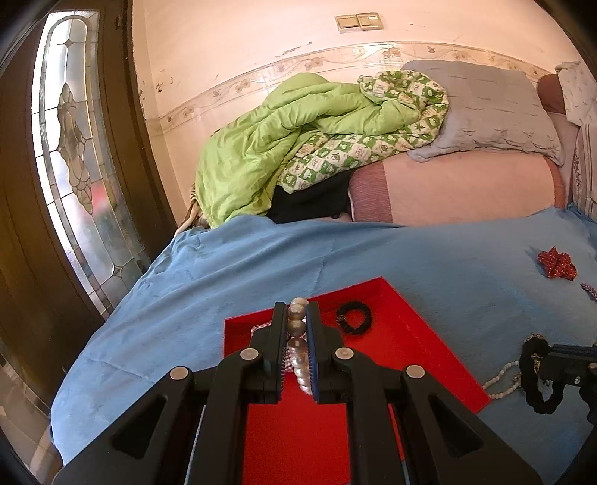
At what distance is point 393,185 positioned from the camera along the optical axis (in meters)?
0.537

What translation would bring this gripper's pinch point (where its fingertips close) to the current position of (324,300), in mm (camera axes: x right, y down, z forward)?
(38, 36, 181)

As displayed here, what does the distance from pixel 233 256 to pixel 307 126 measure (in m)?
0.450

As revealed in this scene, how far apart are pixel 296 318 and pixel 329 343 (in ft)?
0.101

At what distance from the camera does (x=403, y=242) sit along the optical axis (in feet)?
1.515

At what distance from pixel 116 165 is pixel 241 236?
0.702 m

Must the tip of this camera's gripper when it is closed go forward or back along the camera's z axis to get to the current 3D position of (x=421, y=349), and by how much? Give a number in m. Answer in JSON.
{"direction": "forward", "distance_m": 0.096}

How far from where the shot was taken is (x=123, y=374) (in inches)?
9.35

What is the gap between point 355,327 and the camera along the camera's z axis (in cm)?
28.3

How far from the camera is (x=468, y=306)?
258 millimetres

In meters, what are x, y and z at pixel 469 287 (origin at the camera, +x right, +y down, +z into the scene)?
(0.276, 0.060, 0.287)

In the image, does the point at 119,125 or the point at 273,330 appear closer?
the point at 273,330

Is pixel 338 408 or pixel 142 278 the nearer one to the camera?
pixel 338 408

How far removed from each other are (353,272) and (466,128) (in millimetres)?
505

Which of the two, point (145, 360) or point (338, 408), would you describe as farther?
point (145, 360)

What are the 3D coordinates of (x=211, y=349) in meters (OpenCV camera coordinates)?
(-0.121, 0.141, 0.288)

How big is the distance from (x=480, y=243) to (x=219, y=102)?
1.032 meters

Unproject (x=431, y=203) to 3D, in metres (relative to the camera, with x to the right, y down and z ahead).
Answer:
(0.348, -0.119, 0.515)

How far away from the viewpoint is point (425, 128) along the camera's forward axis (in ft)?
1.528

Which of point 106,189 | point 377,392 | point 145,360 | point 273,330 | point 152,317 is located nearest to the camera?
point 377,392

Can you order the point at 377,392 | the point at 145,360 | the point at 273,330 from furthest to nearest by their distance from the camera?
the point at 145,360
the point at 273,330
the point at 377,392

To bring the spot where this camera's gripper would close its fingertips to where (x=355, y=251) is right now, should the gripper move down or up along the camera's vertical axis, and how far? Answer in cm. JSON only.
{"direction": "up", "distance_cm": 3.1}

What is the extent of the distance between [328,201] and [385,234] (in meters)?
0.205

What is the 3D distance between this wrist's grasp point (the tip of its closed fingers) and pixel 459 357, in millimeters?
222

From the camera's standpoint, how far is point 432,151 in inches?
19.06

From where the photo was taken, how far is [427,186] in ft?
1.664

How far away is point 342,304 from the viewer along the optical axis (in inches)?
12.53
